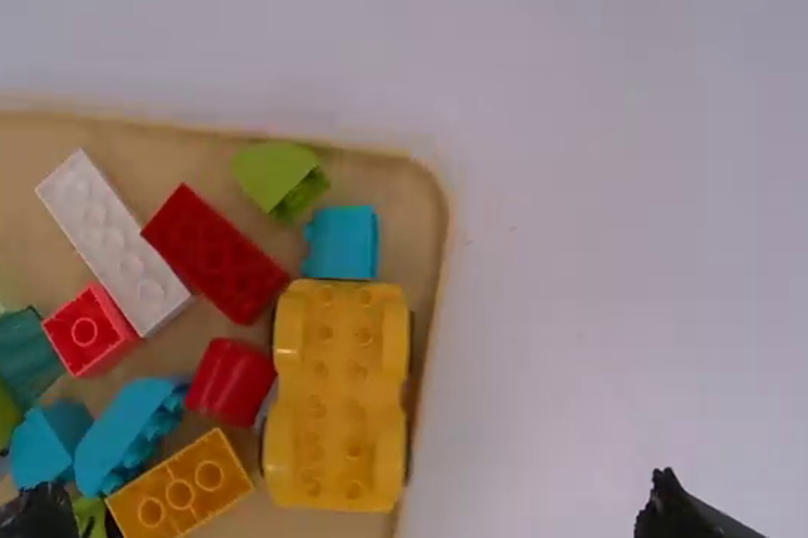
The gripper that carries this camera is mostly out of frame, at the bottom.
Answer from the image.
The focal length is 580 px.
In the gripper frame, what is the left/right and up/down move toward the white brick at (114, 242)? 119 millimeters to the left, 26 millimeters down
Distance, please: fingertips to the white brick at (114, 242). 237 millimeters
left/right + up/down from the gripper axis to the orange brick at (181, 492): 77 millimeters to the left, 118 millimeters down
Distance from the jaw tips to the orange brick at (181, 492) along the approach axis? 129 millimeters
